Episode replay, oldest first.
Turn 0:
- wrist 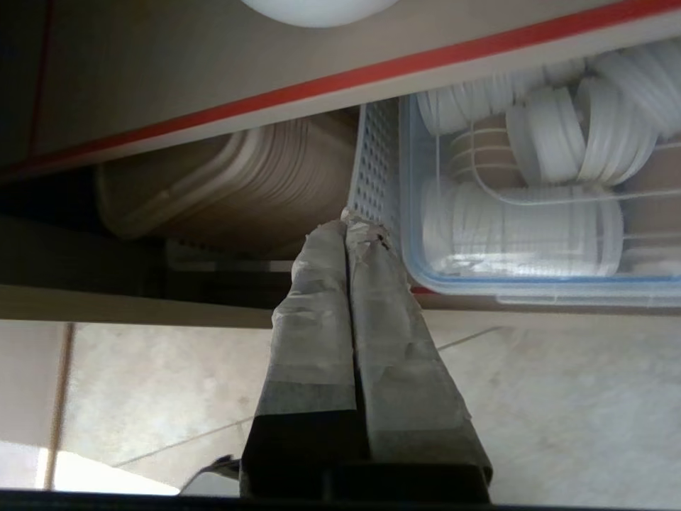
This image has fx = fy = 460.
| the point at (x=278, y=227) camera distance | 52.0 centimeters |
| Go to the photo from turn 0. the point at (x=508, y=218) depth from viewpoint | 38.2 centimeters |
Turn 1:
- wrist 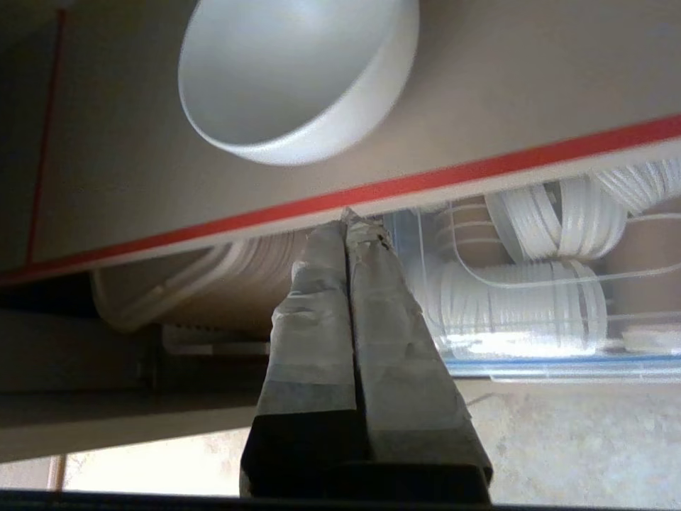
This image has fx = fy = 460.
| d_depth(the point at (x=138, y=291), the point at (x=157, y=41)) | 9.3 centimeters |
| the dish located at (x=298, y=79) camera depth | 24.0 centimeters |
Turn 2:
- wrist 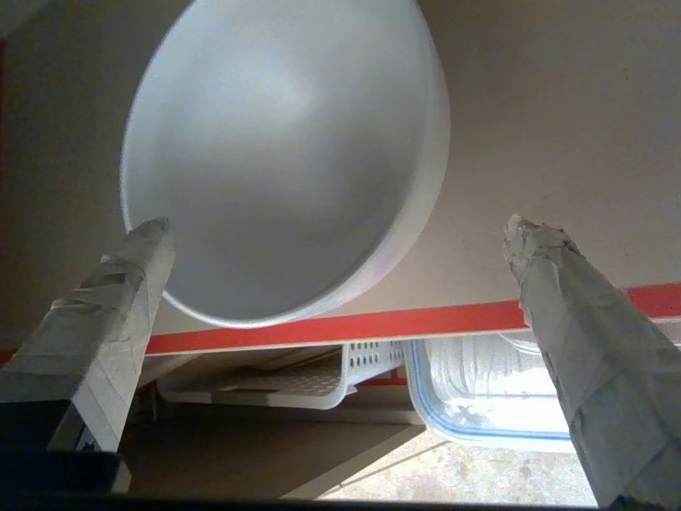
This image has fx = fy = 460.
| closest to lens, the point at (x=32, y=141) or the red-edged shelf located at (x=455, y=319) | the red-edged shelf located at (x=455, y=319) |
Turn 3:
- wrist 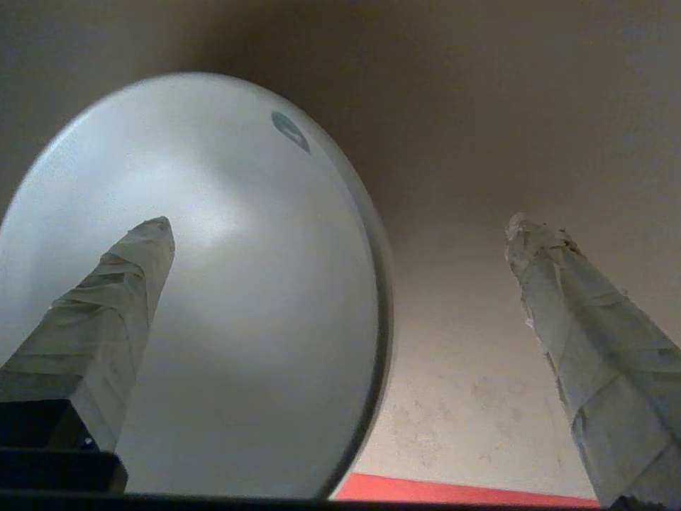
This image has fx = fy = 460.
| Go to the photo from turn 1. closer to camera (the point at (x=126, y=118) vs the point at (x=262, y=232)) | the point at (x=262, y=232) |
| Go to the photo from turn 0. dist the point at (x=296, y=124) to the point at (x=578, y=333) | 45.2 centimeters |
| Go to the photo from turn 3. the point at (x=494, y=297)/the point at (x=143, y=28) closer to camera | the point at (x=494, y=297) |
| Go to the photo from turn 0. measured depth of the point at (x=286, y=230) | 52.7 centimeters |
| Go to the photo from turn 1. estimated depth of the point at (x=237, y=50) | 23.3 centimeters |
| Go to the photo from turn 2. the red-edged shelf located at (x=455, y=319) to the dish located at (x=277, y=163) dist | 8.9 centimeters |
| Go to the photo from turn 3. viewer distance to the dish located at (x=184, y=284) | 15.6 centimeters |
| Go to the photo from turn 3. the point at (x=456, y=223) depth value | 15.2 centimeters |
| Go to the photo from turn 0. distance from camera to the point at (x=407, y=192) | 42.5 centimeters |
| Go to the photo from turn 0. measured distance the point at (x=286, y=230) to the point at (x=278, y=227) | 1.1 centimeters |
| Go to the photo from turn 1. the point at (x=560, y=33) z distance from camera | 20.6 centimeters |
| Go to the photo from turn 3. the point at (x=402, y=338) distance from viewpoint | 15.2 centimeters |
